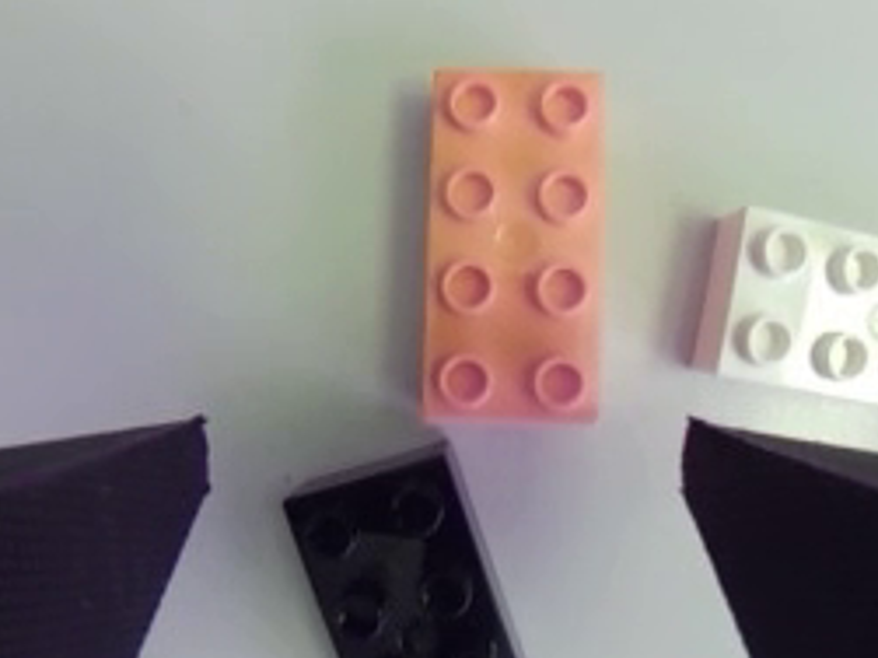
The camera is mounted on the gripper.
Prompt: How broad is the orange brick seen at (515, 246), in metres?
Response: 0.031

Prompt: What's the overall length of the orange brick seen at (515, 246), in metres?
Response: 0.062

Prompt: Please tell me the depth of the white brick seen at (865, 313) as seen from the camera. Use metres.
Response: 0.133

Prompt: Taking depth into account, what's the distance between the black brick seen at (428, 610) and the orange brick seen at (515, 246), in metres?
Response: 0.067

Prompt: What distance separates the orange brick seen at (515, 246) from the camera, in metres?
Response: 0.138

